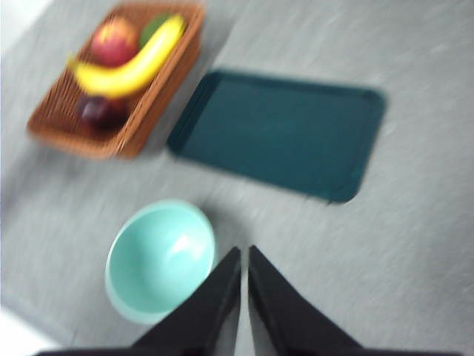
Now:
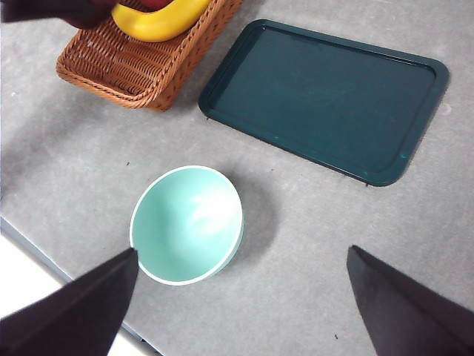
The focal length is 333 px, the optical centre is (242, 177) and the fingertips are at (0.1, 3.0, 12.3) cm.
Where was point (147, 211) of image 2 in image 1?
[122, 253]
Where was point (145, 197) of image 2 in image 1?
[119, 240]
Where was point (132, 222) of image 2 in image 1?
[108, 264]
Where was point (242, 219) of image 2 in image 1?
[215, 249]
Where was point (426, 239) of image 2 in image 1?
[388, 247]
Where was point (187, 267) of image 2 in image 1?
[166, 300]
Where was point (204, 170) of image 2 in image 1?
[175, 208]
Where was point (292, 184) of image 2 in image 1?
[261, 210]
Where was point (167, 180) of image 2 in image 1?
[140, 222]
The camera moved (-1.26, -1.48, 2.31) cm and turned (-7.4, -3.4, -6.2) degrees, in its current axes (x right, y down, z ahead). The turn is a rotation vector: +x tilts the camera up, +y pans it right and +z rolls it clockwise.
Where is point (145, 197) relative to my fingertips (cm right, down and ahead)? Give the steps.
Same point in image 1: (119, 240)
Lens distortion: small
Corrected for the turn = (119, 240) rotated by (7.4, 3.4, 6.2) degrees = (139, 183)
Disparity in y = 183 - 197 = -14 px
Pixels from centre = 183 - 177 = 6 px
Depth = (focal length * move down - pixels from centre * move ahead) / disparity = (333 * (-1.48) - 6 * 2.31) / (-14) = (-492.84 - 13.86) / (-14) = -506.7 / (-14) = 36.2 cm
Right of the camera = (x - centre x) * depth / focal length = (145 - 242) * 36.2 / 333 = -10.5 cm
Down from the camera = (y - centre y) * depth / focal length = (197 - 177) * 36.2 / 333 = 2.2 cm
From the fingertips = (right, down, depth) - fingertips = (-10.5, 2.2, 36.2) - (0.1, 3.0, 12.3) = (-10.6, -0.8, 23.9) cm
Would closing now pinch that exact spot? no
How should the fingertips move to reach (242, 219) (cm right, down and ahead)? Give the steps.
Same point in image 1: (215, 249)
Lens distortion: small
Corrected for the turn = (215, 249) rotated by (7.4, 3.4, 6.2) degrees = (230, 203)
Disparity in y = 203 - 219 = -16 px
Pixels from centre = 203 - 177 = 26 px
Depth = (focal length * move down - pixels from centre * move ahead) / disparity = (333 * (-1.48) - 26 * 2.31) / (-16) = (-492.84 - 60.06) / (-16) = -552.9 / (-16) = 34.6 cm
Right of the camera = (x - centre x) * depth / focal length = (242 - 242) * 34.6 / 333 = 0.0 cm
Down from the camera = (y - centre y) * depth / focal length = (219 - 177) * 34.6 / 333 = 4.4 cm
From the fingertips = (right, down, depth) - fingertips = (0.0, 4.4, 34.6) - (0.1, 3.0, 12.3) = (-0.1, 1.4, 22.3) cm
Would closing now pinch that exact spot? no
